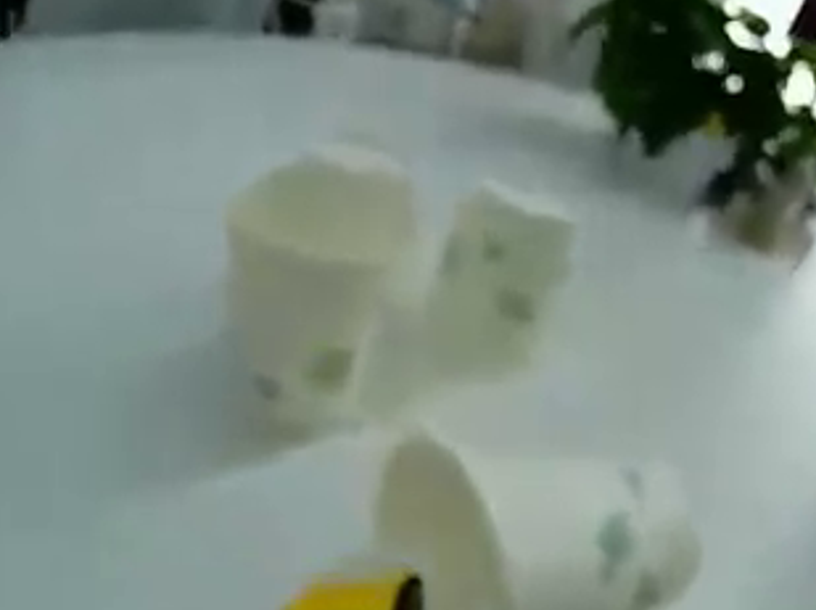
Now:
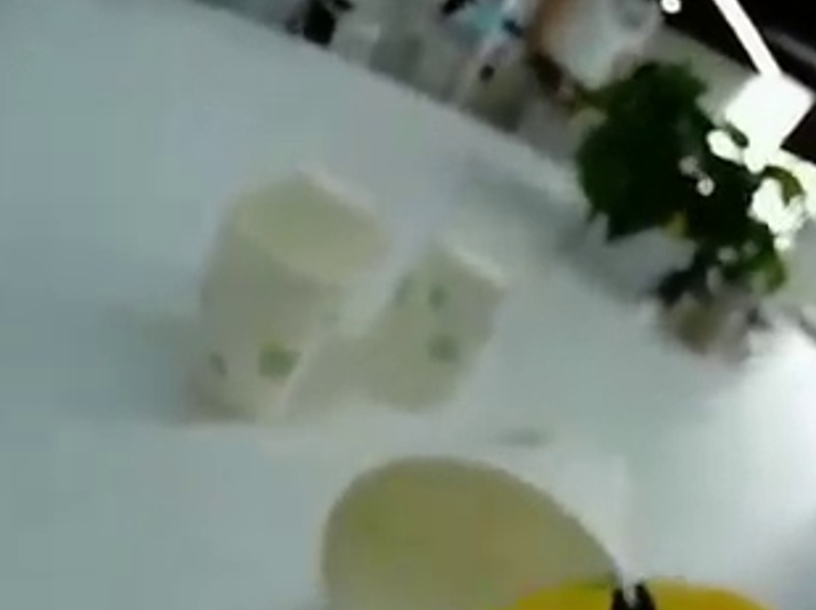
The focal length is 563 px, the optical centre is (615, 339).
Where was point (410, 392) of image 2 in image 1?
[484, 358]
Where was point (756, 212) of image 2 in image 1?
[792, 97]
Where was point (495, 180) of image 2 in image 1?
[515, 121]
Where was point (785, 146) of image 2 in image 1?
[794, 30]
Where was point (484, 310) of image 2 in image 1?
[553, 249]
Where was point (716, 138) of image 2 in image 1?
[734, 29]
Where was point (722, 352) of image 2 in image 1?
[786, 247]
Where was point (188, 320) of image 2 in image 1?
[225, 346]
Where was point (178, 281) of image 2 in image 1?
[205, 307]
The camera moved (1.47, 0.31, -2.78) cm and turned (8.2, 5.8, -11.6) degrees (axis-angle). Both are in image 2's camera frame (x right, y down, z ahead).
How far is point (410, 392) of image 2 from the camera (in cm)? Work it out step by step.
Same point in image 1: (484, 358)
Lens distortion: too large to triangulate
Depth by eye ≈ 29.1 cm
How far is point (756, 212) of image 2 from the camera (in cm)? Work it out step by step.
Same point in image 1: (792, 97)
Lens distortion: too large to triangulate
Depth by eye ≈ 74.3 cm
